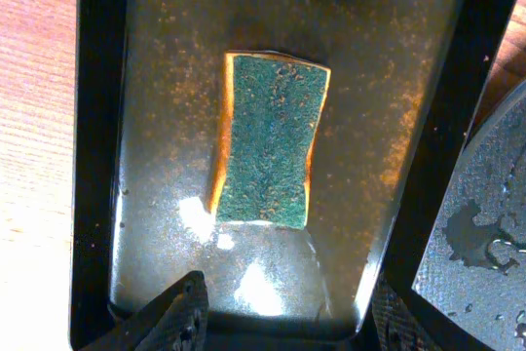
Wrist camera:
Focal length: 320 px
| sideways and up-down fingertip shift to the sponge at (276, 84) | left by 0.7 cm and up by 4.5 cm |
